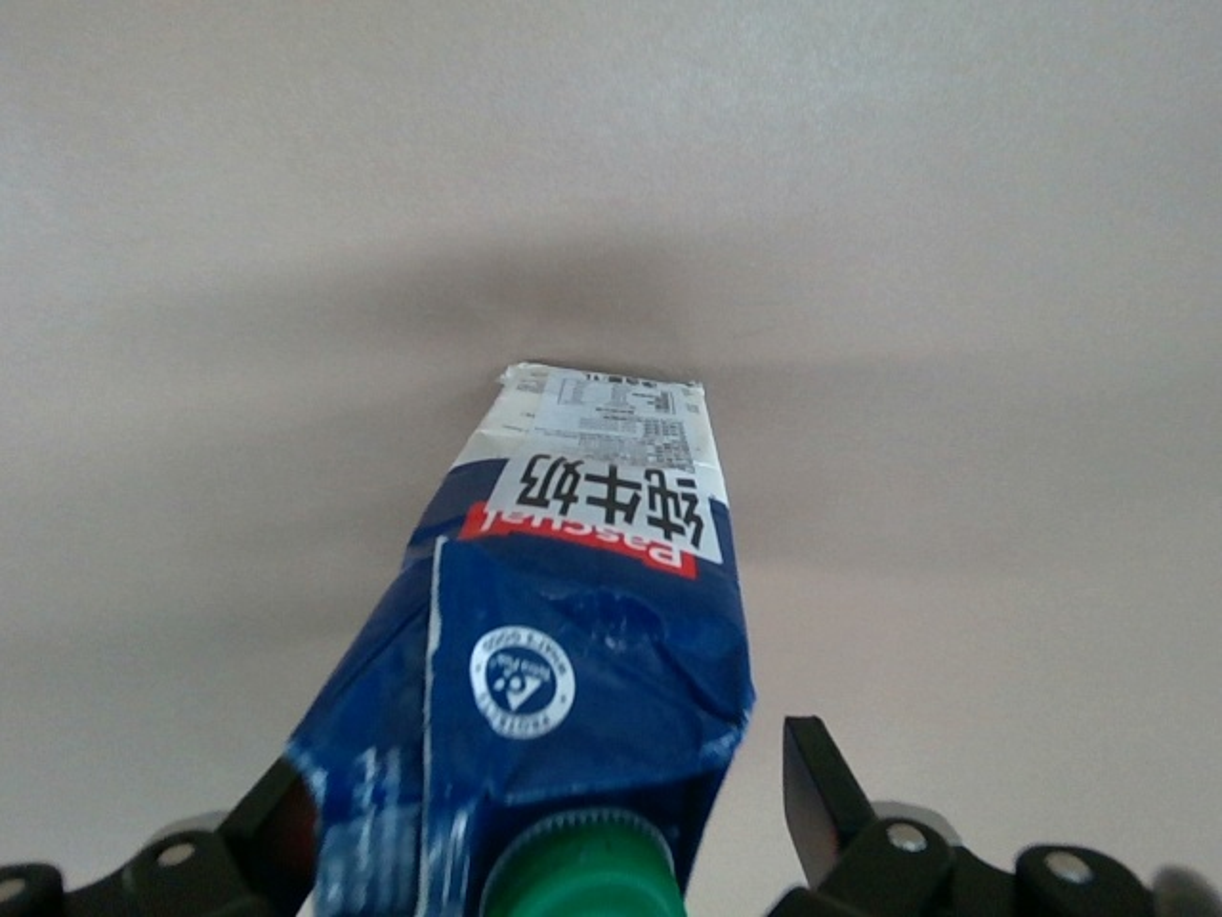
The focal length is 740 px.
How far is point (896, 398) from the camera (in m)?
0.28
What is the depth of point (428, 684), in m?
0.11
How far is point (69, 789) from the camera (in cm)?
36.2
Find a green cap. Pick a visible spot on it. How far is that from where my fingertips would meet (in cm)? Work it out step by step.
Where the fingertips would meet: pixel (567, 730), depth: about 16.4 cm
Green cap: pixel (587, 860), depth: about 10.6 cm
Ahead = object depth - fingertip depth = 10.6 - 16.4 = -5.8 cm
Right of the fingertips: about 0.7 cm
Down from the fingertips: about -0.2 cm
Distance = sqrt(ahead^2 + right^2 + down^2) = sqrt((-5.8)^2 + 0.7^2 + (-0.2)^2) = 5.8 cm
